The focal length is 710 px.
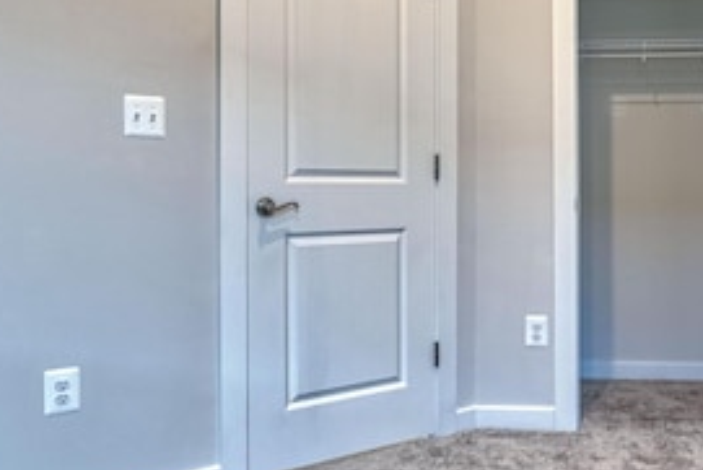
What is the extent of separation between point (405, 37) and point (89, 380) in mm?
1488

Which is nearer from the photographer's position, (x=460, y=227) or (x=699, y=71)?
(x=460, y=227)

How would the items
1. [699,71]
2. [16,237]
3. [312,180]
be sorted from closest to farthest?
[16,237], [312,180], [699,71]

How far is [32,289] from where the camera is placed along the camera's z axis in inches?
82.0

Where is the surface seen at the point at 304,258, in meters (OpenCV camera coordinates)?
(-0.13, 0.07, 2.45)

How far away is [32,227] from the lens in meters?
2.07

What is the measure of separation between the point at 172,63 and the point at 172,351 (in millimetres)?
842

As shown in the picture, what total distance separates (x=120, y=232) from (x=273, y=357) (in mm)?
605

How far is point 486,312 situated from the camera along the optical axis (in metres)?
2.77

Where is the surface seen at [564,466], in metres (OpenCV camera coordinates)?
(0.72, 0.77, 2.32)

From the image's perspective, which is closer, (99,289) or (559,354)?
(99,289)

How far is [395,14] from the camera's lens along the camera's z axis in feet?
8.40

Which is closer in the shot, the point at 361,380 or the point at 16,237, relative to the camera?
the point at 16,237

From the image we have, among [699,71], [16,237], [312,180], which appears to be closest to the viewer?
[16,237]

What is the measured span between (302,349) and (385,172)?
0.67 meters

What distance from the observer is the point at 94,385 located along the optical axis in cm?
217

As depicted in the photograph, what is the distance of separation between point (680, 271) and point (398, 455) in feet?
5.87

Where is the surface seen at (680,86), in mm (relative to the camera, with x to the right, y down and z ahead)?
(1658, -746, 3307)

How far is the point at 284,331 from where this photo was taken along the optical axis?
2.42 m

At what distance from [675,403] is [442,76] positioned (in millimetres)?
1738

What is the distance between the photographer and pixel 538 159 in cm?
268

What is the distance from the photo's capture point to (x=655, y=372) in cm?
338

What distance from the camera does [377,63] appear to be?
2.54 meters
